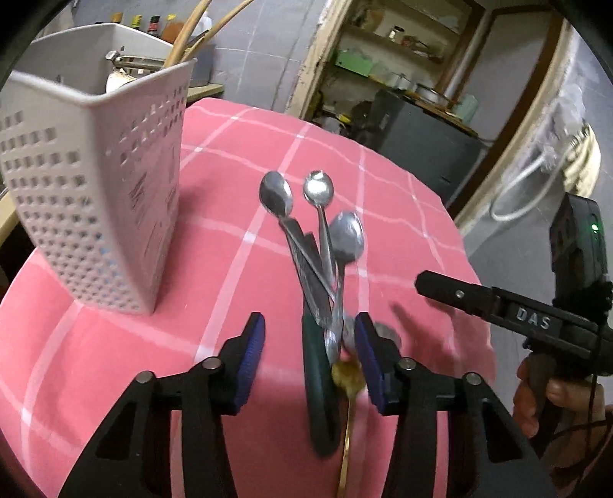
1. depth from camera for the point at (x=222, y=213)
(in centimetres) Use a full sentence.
The camera sees the point at (x=222, y=213) at a depth of 19.5 centimetres.
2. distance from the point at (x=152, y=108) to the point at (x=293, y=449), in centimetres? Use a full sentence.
The segment joining the point at (x=152, y=108) and the point at (x=293, y=449) has a length of 18.5 centimetres.
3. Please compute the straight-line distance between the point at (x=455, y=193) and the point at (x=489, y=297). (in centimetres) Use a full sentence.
The actual distance between the point at (x=455, y=193) and the point at (x=489, y=297) is close to 117.4 centimetres.
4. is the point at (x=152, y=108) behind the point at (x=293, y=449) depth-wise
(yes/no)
no
